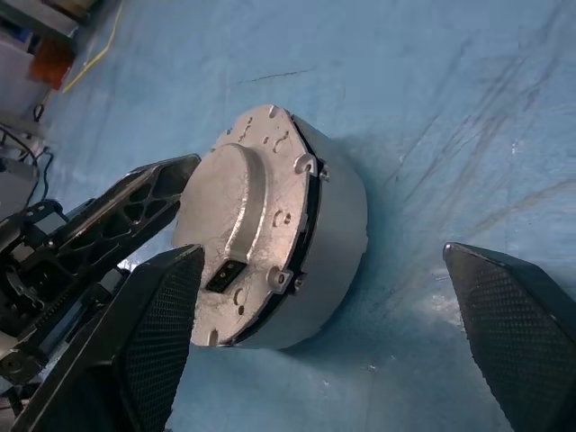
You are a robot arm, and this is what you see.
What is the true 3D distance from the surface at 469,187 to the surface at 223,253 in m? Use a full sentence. Taking depth into account, the surface at 469,187 and the surface at 223,253 are 0.084 m apart.
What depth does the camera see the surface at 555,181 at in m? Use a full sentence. From the viewpoint of this photo, the surface at 555,181 is 0.102 m away.
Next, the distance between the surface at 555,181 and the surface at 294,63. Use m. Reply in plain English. Straight-line distance, the surface at 555,181 to the surface at 294,63: 0.160 m.
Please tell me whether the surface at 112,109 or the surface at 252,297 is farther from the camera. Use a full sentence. Measured from the camera, the farther of the surface at 112,109 and the surface at 252,297 is the surface at 112,109.
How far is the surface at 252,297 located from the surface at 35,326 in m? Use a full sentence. The distance of the surface at 252,297 from the surface at 35,326 is about 0.091 m.
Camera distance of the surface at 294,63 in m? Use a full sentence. From where the picture was taken, the surface at 294,63 is about 0.216 m away.
